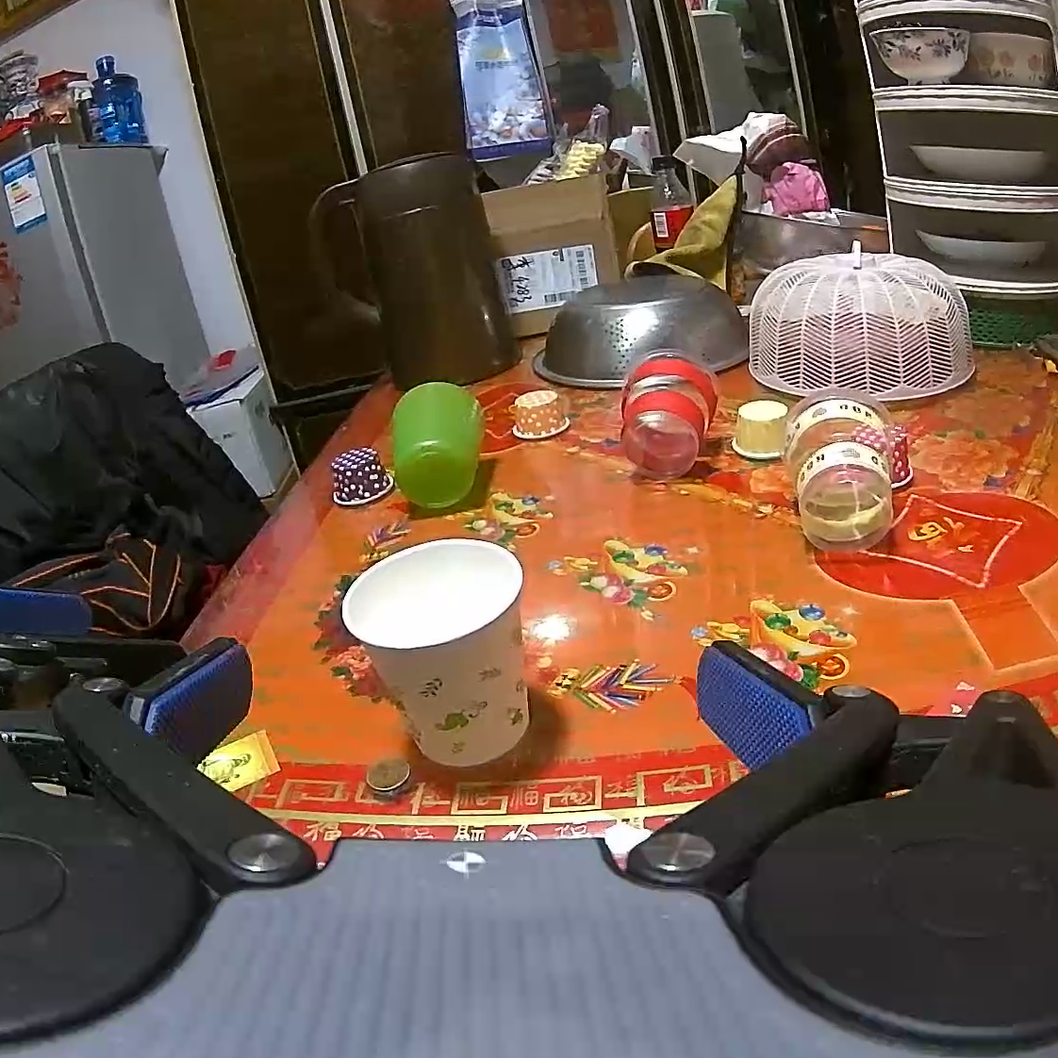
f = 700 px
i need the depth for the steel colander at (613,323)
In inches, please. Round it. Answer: 27
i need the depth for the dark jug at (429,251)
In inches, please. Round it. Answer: 28
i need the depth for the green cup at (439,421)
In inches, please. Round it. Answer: 20
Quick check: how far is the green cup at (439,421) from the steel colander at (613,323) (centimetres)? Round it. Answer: 27
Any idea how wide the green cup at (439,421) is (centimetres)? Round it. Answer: 6
